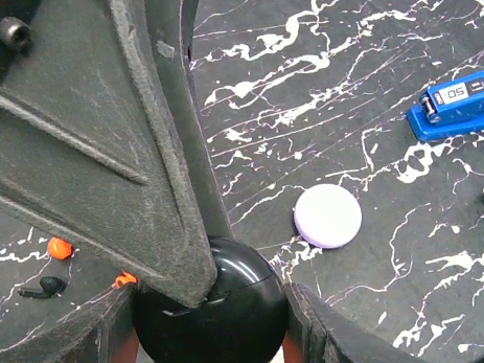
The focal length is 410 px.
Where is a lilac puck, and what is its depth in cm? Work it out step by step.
Position in the image: (326, 216)
Endpoints: (294, 216), (361, 216)
Size in pixels = 361 - 294 = 67 px
Physical size: about 4.9 cm
Distance from the camera = focal length * physical size / size in pixels = 410 * 4.9 / 67 = 30.0 cm
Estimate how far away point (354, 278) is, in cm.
30.4
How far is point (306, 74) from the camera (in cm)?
36.6
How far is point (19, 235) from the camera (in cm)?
31.1
